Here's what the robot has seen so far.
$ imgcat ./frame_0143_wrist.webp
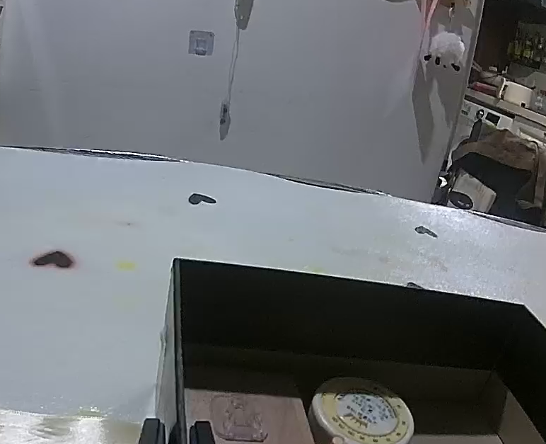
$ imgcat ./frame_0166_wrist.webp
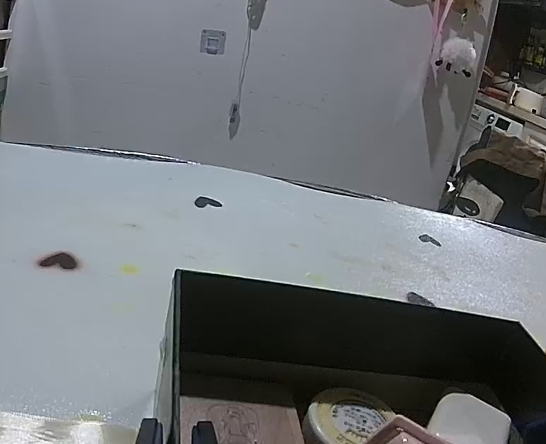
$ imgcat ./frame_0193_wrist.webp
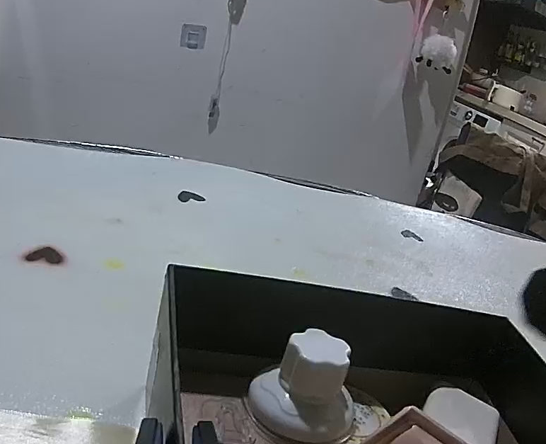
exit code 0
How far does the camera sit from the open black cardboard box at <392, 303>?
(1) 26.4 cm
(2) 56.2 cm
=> 1
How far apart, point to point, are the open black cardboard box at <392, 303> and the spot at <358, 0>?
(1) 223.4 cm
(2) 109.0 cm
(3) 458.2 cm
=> 2
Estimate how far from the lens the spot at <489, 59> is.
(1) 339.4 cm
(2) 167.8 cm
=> 1
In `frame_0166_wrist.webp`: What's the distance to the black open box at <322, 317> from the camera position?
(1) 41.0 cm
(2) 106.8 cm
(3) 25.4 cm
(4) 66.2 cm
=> 3
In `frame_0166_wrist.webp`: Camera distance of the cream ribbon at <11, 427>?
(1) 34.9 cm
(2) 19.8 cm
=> 2
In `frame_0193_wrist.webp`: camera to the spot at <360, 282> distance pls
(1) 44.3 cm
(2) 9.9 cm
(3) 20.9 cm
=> 1
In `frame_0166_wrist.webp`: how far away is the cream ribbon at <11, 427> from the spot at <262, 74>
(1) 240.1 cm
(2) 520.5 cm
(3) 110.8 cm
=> 3
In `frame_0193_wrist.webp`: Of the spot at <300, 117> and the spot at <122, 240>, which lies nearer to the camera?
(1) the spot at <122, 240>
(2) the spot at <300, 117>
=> 1
